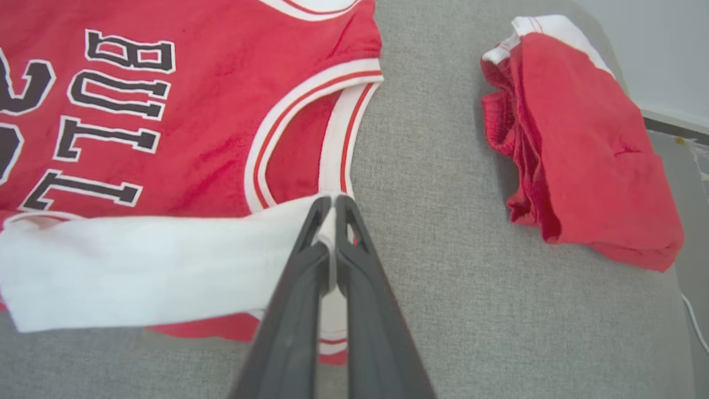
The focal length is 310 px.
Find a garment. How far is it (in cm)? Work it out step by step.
Pixel: (564, 121)
Edge pixels: (531, 17), (606, 256)
Size in the image = √((606 − 531)² + (256 − 17)²) = 250 px
Real size ≈ 17.6 cm
Depth = focal length × real size ÷ size in the image = 310 × 17.6 ÷ 250 = 21.8 cm
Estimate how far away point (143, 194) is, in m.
0.180
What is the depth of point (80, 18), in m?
0.205
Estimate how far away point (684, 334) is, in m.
0.226
